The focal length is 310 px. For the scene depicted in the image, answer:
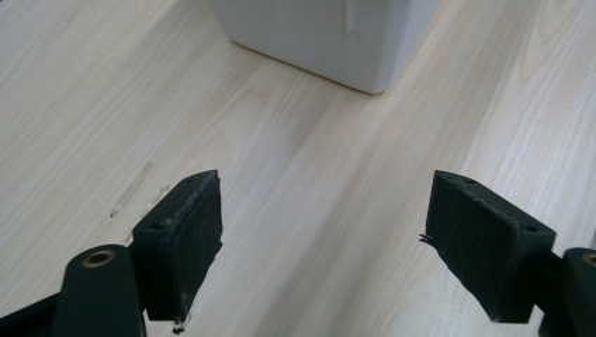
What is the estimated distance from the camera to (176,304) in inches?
2.75

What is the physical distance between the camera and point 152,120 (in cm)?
26.2

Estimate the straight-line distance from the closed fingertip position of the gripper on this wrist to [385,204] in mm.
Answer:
110

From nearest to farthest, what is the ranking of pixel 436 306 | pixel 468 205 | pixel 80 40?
pixel 468 205
pixel 436 306
pixel 80 40

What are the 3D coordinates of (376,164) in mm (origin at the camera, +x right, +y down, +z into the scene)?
(56, -3, 220)

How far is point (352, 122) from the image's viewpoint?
0.234 metres

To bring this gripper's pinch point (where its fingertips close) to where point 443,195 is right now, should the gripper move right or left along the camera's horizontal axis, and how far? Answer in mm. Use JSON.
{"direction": "right", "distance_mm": 34}

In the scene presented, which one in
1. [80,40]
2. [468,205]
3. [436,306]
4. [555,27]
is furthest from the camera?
[80,40]

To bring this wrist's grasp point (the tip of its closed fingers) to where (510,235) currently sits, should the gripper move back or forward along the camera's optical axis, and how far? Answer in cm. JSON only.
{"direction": "back", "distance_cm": 4.6}

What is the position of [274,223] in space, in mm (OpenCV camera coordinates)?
(-17, 39, 216)

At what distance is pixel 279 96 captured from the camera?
0.825ft

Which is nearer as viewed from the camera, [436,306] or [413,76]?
[436,306]

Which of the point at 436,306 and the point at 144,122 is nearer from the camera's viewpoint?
the point at 436,306

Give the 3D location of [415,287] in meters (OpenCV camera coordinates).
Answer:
(0.073, 0.074, 0.189)

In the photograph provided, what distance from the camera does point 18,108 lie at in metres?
0.292

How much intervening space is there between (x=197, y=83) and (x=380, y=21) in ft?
0.562

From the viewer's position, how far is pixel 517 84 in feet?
0.742

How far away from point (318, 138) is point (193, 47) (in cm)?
15.4

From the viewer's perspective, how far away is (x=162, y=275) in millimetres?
68

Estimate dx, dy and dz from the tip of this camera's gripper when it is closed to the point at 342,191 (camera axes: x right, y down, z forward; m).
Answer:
(0.022, 0.009, 0.103)

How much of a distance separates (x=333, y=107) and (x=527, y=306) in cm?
19.0

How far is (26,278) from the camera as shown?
22.8cm

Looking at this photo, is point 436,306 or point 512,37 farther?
point 512,37

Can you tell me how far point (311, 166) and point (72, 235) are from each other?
0.633 feet

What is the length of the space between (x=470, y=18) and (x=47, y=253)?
15.24 inches

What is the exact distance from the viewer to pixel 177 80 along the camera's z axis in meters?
0.273

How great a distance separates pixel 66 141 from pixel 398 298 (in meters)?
0.299
